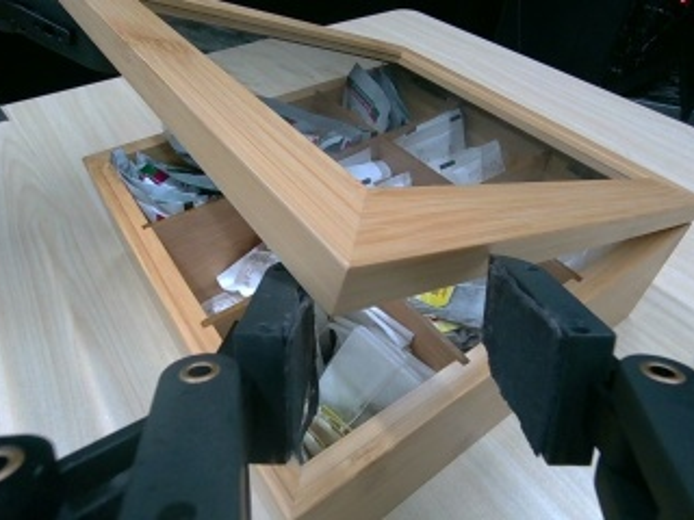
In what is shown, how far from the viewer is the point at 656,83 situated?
1869 mm

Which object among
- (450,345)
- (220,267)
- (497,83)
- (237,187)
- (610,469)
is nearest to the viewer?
(610,469)

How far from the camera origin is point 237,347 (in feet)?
0.222

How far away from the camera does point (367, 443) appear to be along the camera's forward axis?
15.0 cm

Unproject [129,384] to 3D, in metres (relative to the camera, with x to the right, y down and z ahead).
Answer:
(-0.114, 0.065, 0.249)

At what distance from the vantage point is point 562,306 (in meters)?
0.075

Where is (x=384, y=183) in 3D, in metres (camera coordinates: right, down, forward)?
(0.022, -0.044, 0.269)

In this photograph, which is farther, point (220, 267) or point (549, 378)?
point (220, 267)

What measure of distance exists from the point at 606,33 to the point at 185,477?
6.073 ft

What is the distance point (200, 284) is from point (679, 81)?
2032 millimetres

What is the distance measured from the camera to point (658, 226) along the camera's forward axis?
0.194m

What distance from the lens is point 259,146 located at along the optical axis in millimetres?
101

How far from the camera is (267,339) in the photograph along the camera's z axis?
0.067 metres

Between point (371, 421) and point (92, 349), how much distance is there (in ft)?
0.608

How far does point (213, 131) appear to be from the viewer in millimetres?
100

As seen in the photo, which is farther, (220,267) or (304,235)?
(220,267)

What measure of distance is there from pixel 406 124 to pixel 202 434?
0.848ft

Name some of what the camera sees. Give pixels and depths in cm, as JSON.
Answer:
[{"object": "box", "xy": [410, 440], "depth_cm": 15.7}]
